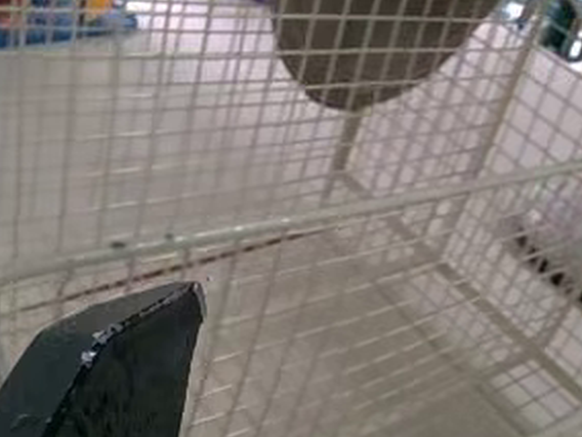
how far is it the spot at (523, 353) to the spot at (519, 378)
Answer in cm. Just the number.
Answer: 1.4
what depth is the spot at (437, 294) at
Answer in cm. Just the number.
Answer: 39.8
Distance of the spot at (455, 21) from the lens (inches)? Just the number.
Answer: 11.6
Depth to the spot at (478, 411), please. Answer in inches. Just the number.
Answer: 13.6
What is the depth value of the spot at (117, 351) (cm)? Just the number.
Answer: 7.8
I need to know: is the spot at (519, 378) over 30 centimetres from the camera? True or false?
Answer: True
